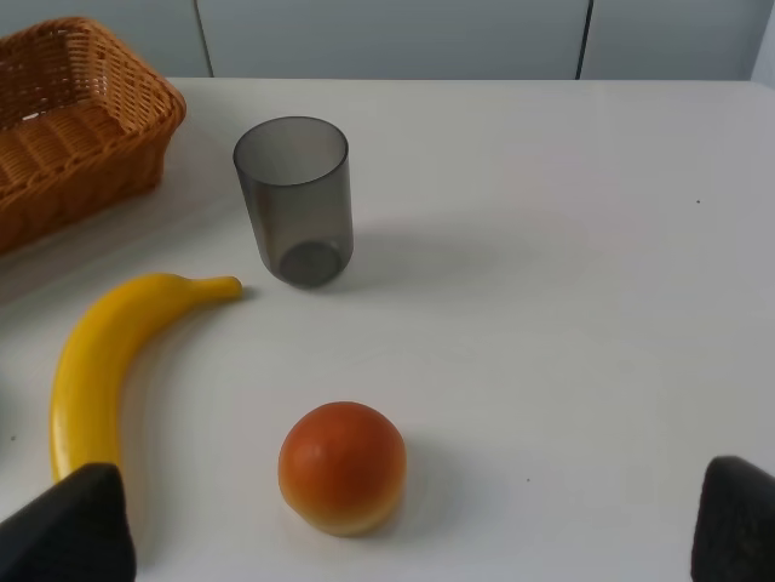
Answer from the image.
which way does the grey translucent cup @ (293, 201) need to move to get to the yellow banana @ (102, 352)? left or right? Left.
In this photo, is the orange-red peach-like fruit @ (342, 467) on the left or the right side of the gripper? Left.
Would the fingertips end up short of the orange-red peach-like fruit @ (342, 467) if the gripper moved forward exactly 9 centimetres? Yes or no? Yes.
Determine whether a 45 centimetres forward translation of the gripper leaves the fingertips short of the point level with the yellow banana @ (102, 352). Yes or no? No.
In the image, to move the yellow banana @ (102, 352) to the grey translucent cup @ (293, 201), is the direction down or up? Up.
Vertical direction only, in the image: which way is the grey translucent cup @ (293, 201) from the orange-red peach-like fruit @ (342, 467), up or down? Up.
